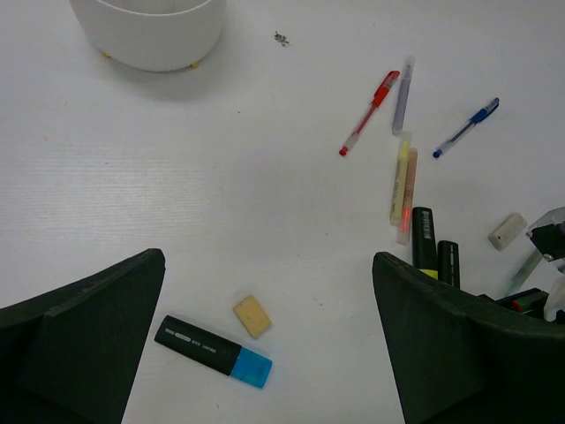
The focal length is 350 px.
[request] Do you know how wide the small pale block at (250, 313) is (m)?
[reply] About 0.021 meters.
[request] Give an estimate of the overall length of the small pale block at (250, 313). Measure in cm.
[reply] I'd put the small pale block at (250, 313) at 3.4 centimeters.
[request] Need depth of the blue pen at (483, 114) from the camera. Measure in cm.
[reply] I'd estimate 45.8 centimeters.
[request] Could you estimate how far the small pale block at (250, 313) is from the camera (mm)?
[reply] It's 315 millimeters away.
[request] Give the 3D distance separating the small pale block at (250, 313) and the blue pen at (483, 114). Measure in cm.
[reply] That's roughly 40.2 centimeters.
